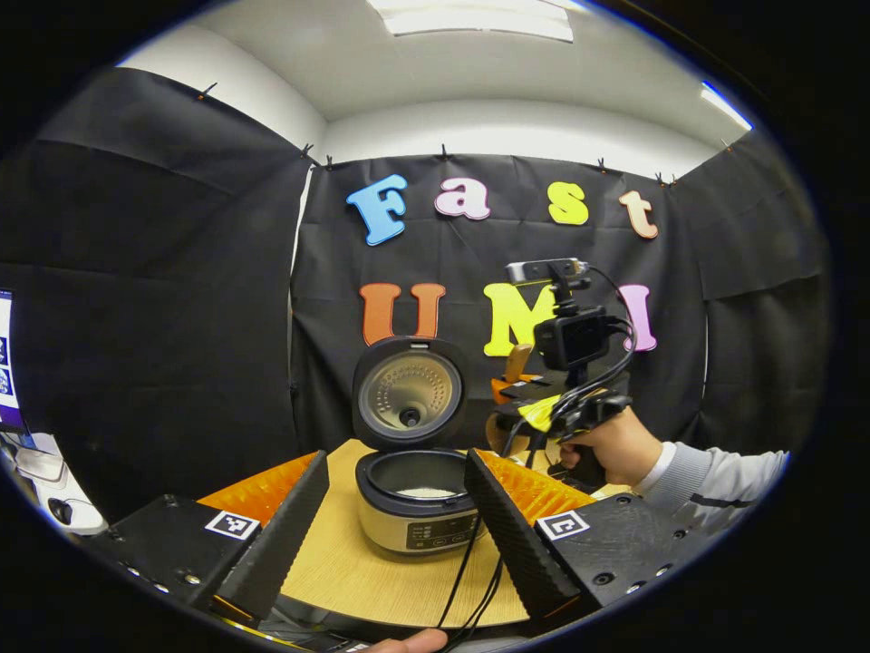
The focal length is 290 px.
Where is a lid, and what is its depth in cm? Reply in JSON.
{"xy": [406, 377], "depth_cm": 53.3}
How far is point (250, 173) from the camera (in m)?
0.797
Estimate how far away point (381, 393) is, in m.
0.524
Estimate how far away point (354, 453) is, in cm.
82.1
